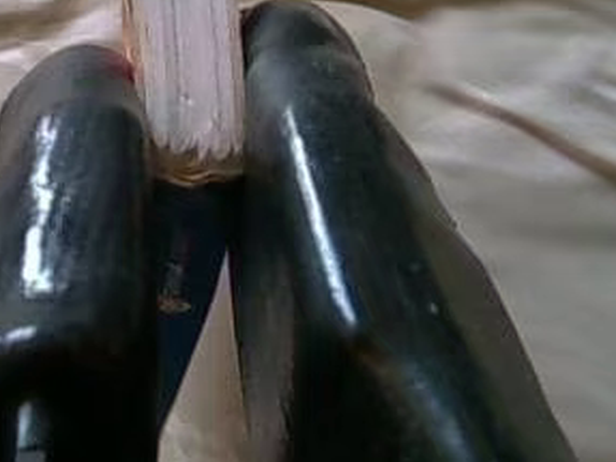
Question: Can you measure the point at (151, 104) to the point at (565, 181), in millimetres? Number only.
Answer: 280

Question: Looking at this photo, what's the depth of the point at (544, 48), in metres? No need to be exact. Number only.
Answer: 0.36

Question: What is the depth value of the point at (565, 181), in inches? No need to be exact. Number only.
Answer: 13

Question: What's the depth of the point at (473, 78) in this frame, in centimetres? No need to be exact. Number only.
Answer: 36

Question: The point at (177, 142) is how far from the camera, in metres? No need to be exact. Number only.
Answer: 0.07

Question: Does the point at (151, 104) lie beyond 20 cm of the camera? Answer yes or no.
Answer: No

